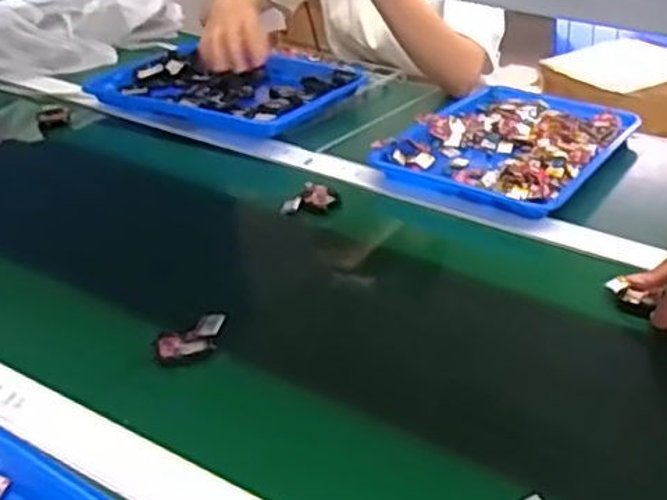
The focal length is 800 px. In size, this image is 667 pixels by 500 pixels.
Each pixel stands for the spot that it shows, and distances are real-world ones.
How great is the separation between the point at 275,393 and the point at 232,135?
44.2 cm

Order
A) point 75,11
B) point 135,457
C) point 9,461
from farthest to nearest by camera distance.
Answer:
point 75,11 → point 135,457 → point 9,461

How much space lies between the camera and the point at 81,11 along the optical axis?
4.210ft

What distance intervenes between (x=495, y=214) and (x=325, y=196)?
18.7 centimetres

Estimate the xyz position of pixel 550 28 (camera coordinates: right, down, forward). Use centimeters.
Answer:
(73.9, -75.5, 256.6)

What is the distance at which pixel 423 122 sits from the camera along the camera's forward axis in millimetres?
985

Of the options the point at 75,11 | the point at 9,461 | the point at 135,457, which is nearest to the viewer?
the point at 9,461

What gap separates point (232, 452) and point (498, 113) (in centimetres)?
55.8

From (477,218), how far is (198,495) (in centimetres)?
38.3

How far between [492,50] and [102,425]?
77.4cm

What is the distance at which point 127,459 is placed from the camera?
69.7 cm

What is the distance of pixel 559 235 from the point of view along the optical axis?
820 millimetres

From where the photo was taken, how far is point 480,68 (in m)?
1.114

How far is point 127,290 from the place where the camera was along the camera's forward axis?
7.014 ft

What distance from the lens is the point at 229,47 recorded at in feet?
3.397

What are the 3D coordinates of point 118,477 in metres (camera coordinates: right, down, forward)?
(-0.156, 0.170, 0.696)

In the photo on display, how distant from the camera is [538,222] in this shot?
83.0 cm

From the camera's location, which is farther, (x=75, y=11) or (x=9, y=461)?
(x=75, y=11)

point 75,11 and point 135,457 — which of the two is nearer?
point 135,457

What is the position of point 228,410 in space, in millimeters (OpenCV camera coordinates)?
(-76, 124, 693)

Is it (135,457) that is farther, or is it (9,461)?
(135,457)

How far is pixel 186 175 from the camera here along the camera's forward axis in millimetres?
1990

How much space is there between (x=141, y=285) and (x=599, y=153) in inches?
58.79
